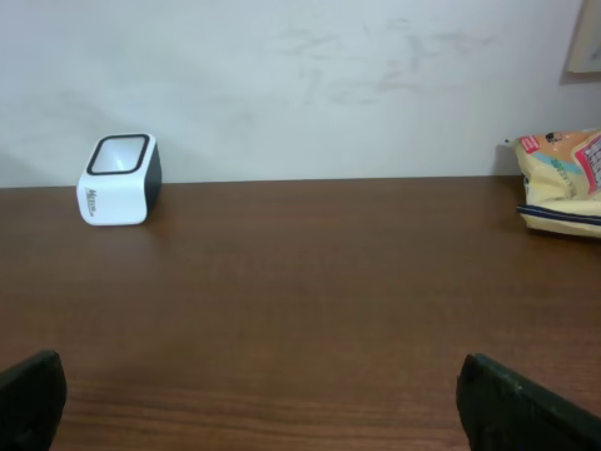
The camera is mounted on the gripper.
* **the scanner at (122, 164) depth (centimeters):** 51.8
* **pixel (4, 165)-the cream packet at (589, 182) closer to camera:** cream packet at (589, 182)
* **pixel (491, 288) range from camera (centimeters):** 39.2
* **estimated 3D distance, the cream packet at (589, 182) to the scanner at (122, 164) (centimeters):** 55.2
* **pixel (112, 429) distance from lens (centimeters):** 26.4
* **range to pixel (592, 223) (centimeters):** 42.6
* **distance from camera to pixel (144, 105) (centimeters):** 57.4
